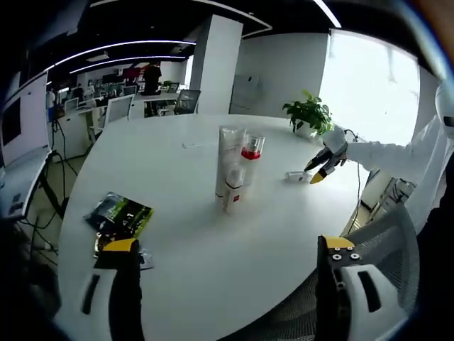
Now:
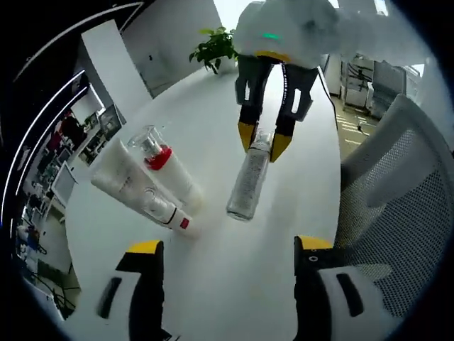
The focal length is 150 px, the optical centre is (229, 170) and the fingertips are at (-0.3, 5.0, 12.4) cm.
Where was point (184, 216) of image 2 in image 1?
[239, 194]
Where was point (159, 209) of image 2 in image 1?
[237, 176]
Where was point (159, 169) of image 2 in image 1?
[247, 159]
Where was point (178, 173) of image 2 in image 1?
[252, 170]
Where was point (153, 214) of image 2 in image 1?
[229, 176]
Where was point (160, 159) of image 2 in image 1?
[251, 155]
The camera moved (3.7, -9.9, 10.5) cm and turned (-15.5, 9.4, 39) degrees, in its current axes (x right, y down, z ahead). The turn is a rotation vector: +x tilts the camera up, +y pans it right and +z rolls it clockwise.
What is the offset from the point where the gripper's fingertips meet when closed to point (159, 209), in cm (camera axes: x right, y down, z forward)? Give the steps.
In image 1: (237, 176)
Lens distortion: small
Corrected for the turn = (237, 176) rotated by (15.5, -9.4, -39) degrees = (202, 139)
Disparity in y = 139 − 209 = -70 px
Pixels from centre = 139 − 170 = -31 px
Depth = (focal length × move down − pixels from centre × move ahead) ÷ disparity = (150 × (-9.9) − (-31) × 10.5) ÷ (-70) = (-1485 − (-325.5)) ÷ (-70) = -1159.5 ÷ (-70) = 16.6 cm
Right of the camera ≈ -8.5 cm
Down from the camera ≈ 4.8 cm
Offset = (right, down, depth) − fingertips = (-8.5, 4.8, 16.6) − (-0.3, 5.0, 12.4) = (-8.2, -0.2, 4.2) cm
Between the fingers? no
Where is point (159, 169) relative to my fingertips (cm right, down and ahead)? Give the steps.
In image 1: (247, 159)
Lens distortion: small
Corrected for the turn = (247, 159) rotated by (15.5, -9.4, -39) degrees = (199, 118)
Disparity in y = 118 − 169 = -51 px
Pixels from centre = 118 − 170 = -52 px
Depth = (focal length × move down − pixels from centre × move ahead) ÷ disparity = (150 × (-9.9) − (-52) × 10.5) ÷ (-51) = (-1485 − (-546)) ÷ (-51) = -939 ÷ (-51) = 18.4 cm
Right of the camera ≈ -9.4 cm
Down from the camera ≈ -0.2 cm
Offset = (right, down, depth) − fingertips = (-9.4, -0.2, 18.4) − (-0.3, 5.0, 12.4) = (-9.1, -5.2, 6.0) cm
Between the fingers? no
